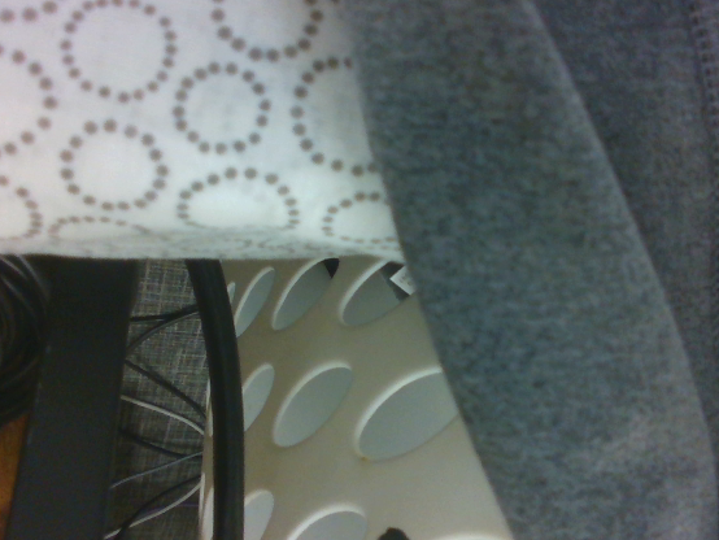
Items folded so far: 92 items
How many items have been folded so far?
92 items
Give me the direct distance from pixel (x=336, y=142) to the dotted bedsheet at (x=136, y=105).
28mm
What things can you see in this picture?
There is white fabric with a dotted circle pattern, grey fabric, a pale surface with oval holes, and some dark and light cables.
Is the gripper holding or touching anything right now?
No gripper is clearly visible, so I can't tell whether it is holding or touching anything.
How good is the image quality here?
Slightly soft and grainy
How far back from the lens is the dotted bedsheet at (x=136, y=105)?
109mm
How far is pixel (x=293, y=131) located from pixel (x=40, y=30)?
36mm
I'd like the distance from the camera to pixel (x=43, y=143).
109mm
